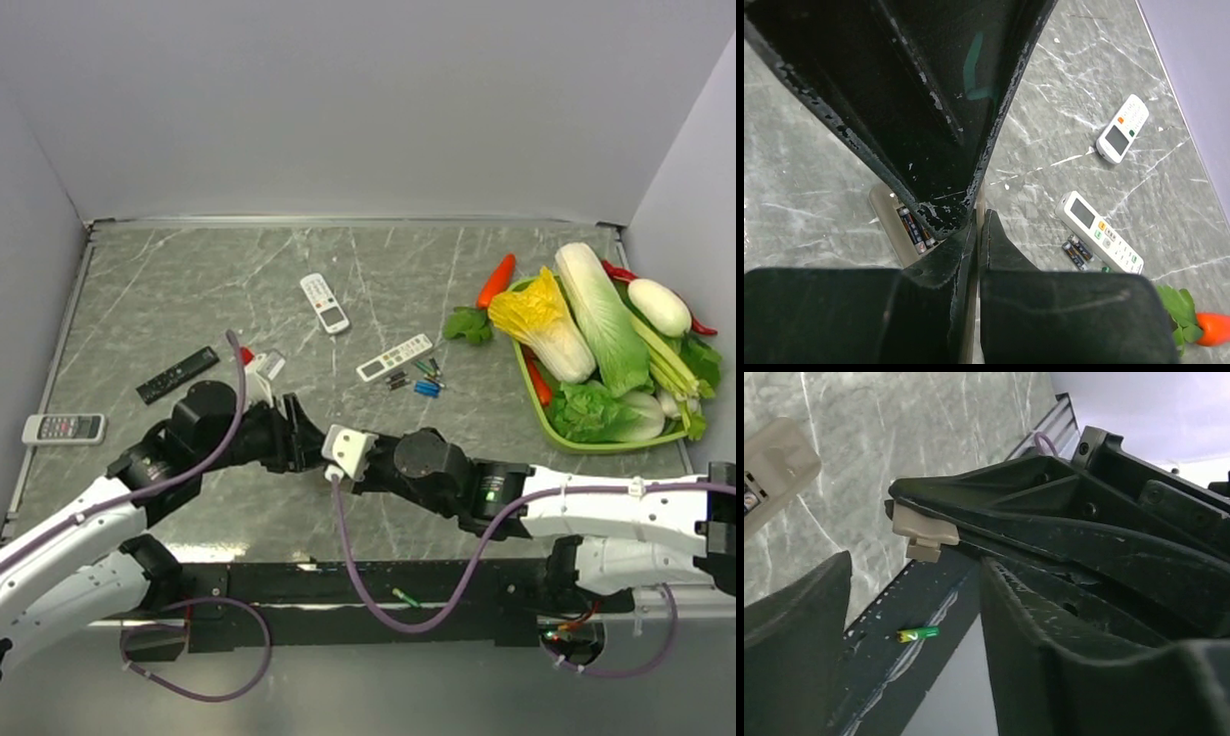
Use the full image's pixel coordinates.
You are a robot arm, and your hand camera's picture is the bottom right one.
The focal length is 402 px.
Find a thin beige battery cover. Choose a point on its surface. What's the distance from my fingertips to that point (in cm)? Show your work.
Where the fingertips would meet: at (914, 563), depth ≈ 14.9 cm
Thin beige battery cover: at (924, 531), depth ≈ 15.1 cm
Forward = object depth - fingertip depth = 15.1 - 14.9 = 0.2 cm
Right of the fingertips ≈ 0.4 cm
Down from the fingertips ≈ -1.2 cm
Distance = √(forward² + right² + down²) = √(0.2² + 0.4² + (-1.2)²) = 1.3 cm
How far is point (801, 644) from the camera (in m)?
0.092
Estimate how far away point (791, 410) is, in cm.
29.9
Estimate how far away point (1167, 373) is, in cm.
61.3
